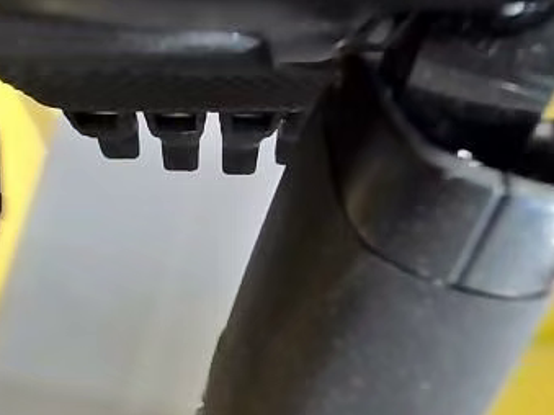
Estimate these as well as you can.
Q: Tell me how far into the scene the spot at pixel (357, 324) sits, measured from the camera.
A: 65 mm
Q: Estimate the distance from the camera to the spot at pixel (236, 358).
A: 78 mm
Q: How far from the camera would you say the spot at pixel (77, 85) is?
A: 74 mm
Q: What's the camera's distance to the spot at pixel (126, 36)?
A: 55 mm
Q: What's the camera's distance to the spot at pixel (344, 402)?
A: 69 mm
Q: Any idea how far the spot at pixel (77, 85) is from the spot at pixel (357, 324)?
A: 54 mm
Q: The spot at pixel (393, 272) — depth?
A: 62 mm
